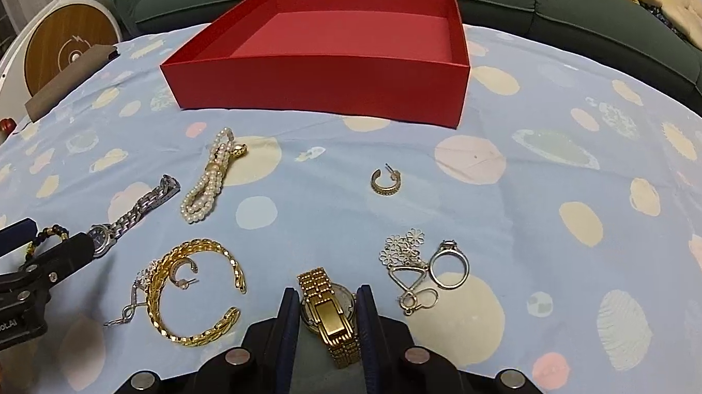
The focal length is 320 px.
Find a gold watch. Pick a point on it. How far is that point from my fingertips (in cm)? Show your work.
Where the fingertips would meet: pixel (328, 300), depth ≈ 12.9 cm
Gold watch: pixel (321, 305), depth ≈ 12.9 cm
Ahead = object depth - fingertip depth = 12.9 - 12.9 = 0.0 cm
Right of the fingertips ≈ -0.3 cm
Down from the fingertips ≈ 0.2 cm
Total distance = √(ahead² + right² + down²) = √(0.0² + (-0.3)² + 0.2²) = 0.4 cm
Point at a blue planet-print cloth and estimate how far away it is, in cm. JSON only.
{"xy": [585, 196], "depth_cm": 15.6}
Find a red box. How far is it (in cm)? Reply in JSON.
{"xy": [350, 47], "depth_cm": 29.1}
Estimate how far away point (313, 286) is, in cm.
13.6
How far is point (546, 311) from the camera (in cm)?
12.2
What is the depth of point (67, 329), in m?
0.145
